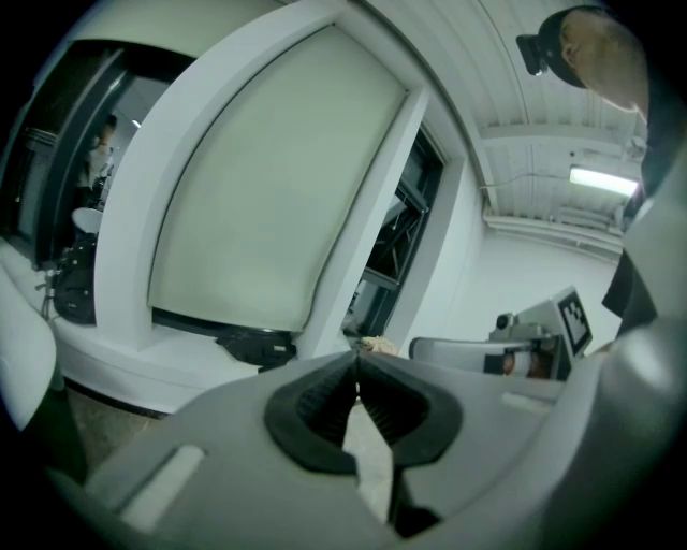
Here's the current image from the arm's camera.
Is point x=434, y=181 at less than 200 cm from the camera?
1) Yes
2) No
1)
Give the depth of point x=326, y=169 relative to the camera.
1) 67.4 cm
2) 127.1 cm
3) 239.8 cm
1)
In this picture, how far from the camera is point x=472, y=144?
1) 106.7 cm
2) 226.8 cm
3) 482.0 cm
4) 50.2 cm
1)
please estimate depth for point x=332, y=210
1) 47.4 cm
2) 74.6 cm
2)
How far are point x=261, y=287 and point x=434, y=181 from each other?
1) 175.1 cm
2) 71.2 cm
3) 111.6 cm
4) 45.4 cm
1)
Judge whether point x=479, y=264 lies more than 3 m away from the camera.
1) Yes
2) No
2)
